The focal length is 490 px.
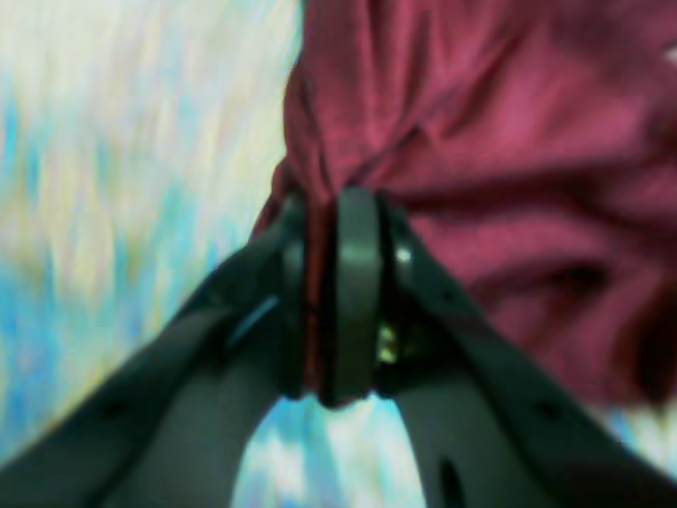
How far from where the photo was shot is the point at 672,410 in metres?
0.238

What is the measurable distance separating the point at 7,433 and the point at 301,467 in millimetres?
121

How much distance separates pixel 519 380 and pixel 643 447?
0.212 metres

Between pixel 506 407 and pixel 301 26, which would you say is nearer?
pixel 506 407

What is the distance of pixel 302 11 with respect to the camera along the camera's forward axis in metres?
0.274

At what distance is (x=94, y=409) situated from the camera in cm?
6.2

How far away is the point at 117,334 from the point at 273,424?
0.260 ft

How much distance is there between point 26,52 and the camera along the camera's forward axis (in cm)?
24.8

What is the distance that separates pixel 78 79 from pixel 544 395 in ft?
0.866

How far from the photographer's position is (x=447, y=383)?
0.079 metres

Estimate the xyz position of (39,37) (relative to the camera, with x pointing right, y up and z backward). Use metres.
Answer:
(-0.154, 0.112, -0.251)

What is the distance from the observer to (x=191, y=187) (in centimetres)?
23.9

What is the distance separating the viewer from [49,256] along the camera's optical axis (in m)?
0.221

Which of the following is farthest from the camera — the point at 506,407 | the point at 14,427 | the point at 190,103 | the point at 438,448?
the point at 190,103

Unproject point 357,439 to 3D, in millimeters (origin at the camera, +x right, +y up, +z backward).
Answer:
(9, -82, -218)

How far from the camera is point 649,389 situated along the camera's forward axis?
223 mm

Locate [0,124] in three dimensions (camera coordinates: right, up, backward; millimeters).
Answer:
(-163, 62, -236)

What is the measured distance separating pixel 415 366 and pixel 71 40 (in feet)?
0.846

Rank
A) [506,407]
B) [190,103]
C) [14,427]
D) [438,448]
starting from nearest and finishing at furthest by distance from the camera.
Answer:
1. [506,407]
2. [438,448]
3. [14,427]
4. [190,103]

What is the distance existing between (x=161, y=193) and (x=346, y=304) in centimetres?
16.8

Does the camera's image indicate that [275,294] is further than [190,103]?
No

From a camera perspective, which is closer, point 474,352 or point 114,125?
point 474,352

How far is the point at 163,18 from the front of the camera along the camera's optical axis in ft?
0.865
